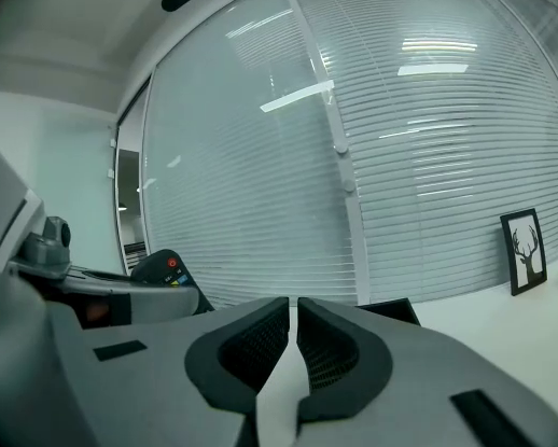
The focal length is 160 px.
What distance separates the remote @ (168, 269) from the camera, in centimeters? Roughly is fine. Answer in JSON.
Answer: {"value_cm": 13}
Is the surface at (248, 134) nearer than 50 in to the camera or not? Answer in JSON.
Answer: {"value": true}
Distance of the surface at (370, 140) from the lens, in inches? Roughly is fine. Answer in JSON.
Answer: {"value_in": 14}
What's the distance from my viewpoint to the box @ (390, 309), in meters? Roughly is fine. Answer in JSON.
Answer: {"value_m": 0.19}
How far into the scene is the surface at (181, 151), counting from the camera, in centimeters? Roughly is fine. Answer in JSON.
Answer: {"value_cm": 69}
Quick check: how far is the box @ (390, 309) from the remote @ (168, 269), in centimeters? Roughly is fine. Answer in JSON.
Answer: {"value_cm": 28}
